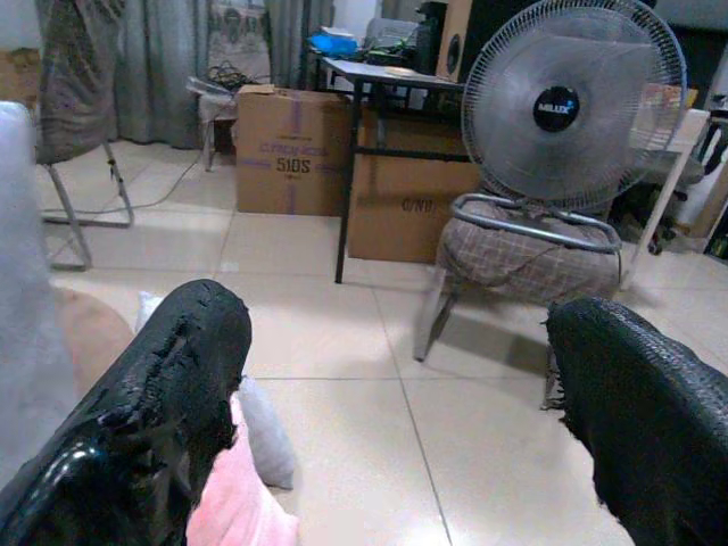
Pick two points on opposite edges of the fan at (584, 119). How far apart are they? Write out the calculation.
Real size ~ 46.2 cm
Opposite edges: (465, 91), (669, 139)
Apparent size = sqrt((669 - 465)**2 + (139 - 91)**2) = 210 px
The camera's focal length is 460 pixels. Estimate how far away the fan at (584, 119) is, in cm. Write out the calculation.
Distance from the camera = focal length * real size / apparent size = 460 * 46.2 / 210 = 101.2 cm
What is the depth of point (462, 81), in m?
1.348
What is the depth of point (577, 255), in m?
1.020
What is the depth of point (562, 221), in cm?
121.0
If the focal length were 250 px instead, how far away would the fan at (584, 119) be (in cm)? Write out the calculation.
Distance from the camera = focal length * real size / apparent size = 250 * 46.2 / 210 = 55.0 cm
